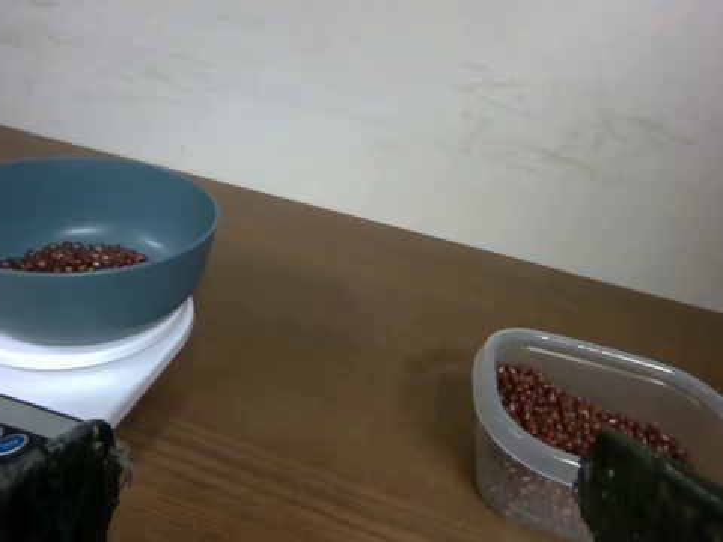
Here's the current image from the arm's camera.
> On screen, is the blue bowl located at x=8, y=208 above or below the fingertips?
above
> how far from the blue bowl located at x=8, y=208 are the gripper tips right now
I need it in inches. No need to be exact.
14in
